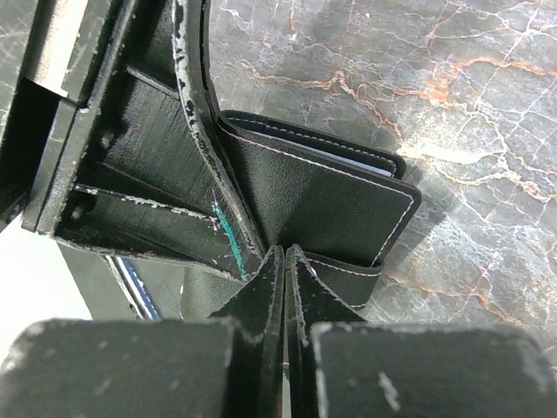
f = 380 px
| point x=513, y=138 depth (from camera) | 14cm |
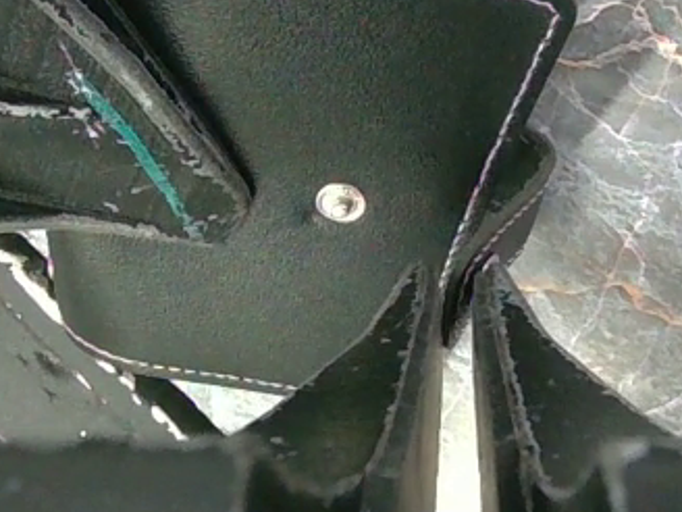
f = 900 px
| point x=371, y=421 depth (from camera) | 9cm |
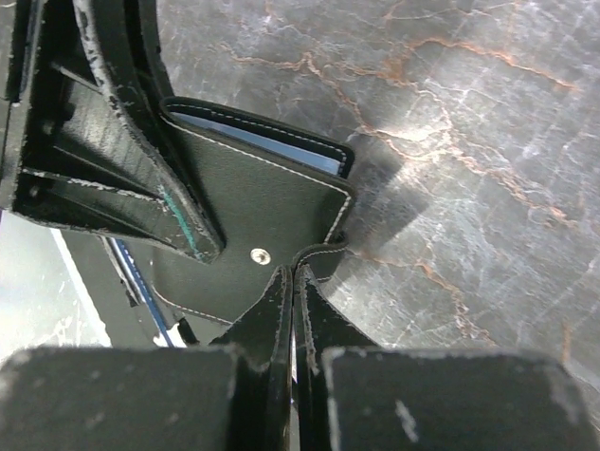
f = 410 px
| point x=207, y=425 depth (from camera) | 3cm |
